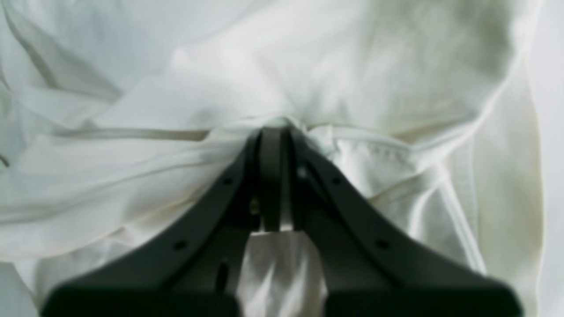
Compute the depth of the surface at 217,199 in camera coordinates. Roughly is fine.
The camera is 0.08 m from the surface at 217,199.
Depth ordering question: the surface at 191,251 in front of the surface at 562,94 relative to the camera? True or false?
true
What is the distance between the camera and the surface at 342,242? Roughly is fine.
Roughly 0.07 m from the viewpoint.
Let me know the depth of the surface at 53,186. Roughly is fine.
It's about 0.12 m away.
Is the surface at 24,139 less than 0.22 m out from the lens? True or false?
true
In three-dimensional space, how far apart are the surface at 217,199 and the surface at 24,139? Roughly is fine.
Best guess: 0.12 m.
